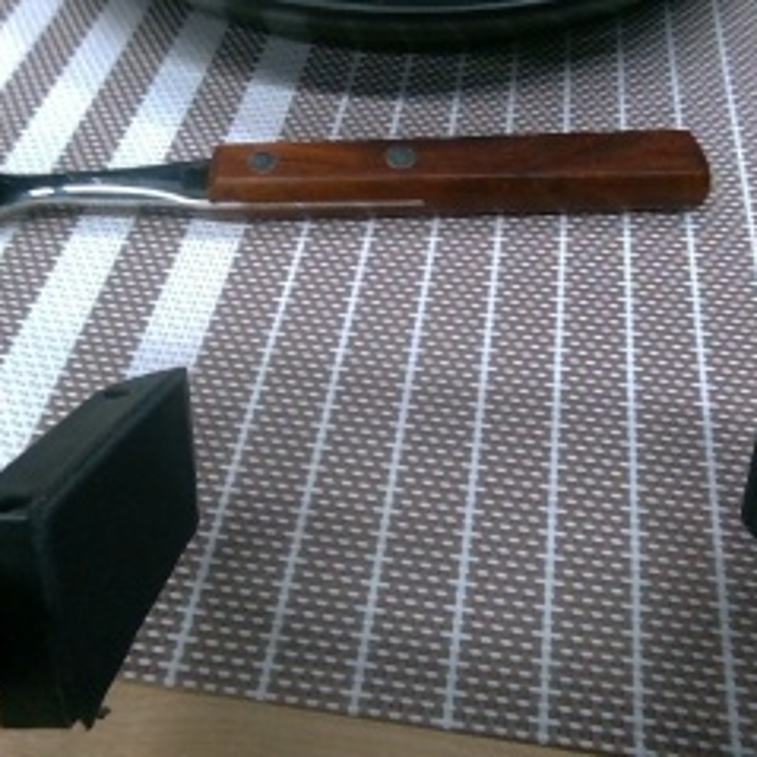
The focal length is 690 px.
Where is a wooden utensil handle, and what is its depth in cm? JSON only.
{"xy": [590, 172], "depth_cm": 13.4}
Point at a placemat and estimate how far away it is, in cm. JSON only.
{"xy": [473, 565], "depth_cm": 10.3}
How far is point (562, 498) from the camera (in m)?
0.11
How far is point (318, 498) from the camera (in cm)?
10.9
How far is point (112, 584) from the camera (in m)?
0.07
